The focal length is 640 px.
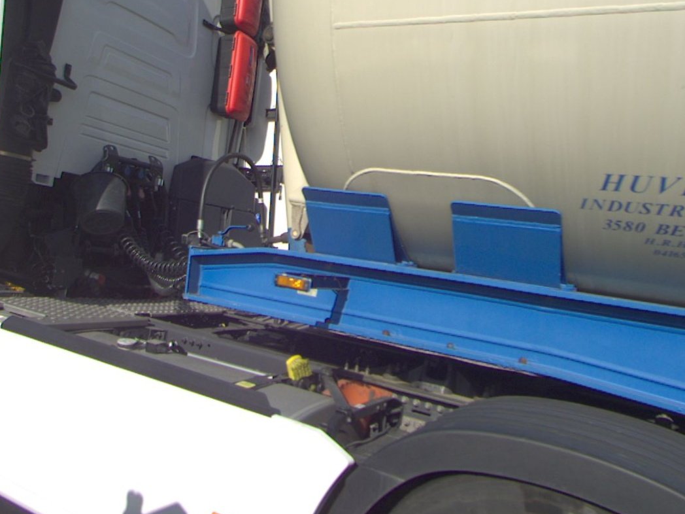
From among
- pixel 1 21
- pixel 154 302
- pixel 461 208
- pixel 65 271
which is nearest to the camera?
pixel 461 208

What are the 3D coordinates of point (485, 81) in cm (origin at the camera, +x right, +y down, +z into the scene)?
(41, -49, 188)

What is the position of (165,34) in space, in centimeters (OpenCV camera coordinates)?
(-118, -142, 417)

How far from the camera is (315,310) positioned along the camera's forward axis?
246 centimetres

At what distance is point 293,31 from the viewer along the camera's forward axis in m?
2.15

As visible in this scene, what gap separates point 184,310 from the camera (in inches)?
146

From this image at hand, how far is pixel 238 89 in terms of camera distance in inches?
180

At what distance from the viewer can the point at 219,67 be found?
4652mm

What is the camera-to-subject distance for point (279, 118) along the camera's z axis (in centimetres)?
498

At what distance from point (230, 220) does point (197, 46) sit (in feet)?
3.97

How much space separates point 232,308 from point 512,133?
1.37 m

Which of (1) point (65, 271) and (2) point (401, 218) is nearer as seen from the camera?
(2) point (401, 218)

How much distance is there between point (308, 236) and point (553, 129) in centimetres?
132

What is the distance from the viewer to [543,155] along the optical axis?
1921mm

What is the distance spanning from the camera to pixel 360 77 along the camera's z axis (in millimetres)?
2040

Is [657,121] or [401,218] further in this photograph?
[401,218]

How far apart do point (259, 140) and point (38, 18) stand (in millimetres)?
2138

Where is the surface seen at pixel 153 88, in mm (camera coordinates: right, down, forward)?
(-1232, -1056, 4110)

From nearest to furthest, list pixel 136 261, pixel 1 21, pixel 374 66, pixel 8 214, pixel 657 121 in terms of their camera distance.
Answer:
pixel 657 121, pixel 374 66, pixel 1 21, pixel 8 214, pixel 136 261

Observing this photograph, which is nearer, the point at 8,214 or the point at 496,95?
the point at 496,95

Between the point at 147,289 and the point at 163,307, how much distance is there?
45cm

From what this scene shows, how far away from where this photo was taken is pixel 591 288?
86.4 inches

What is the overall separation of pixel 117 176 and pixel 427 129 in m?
2.14
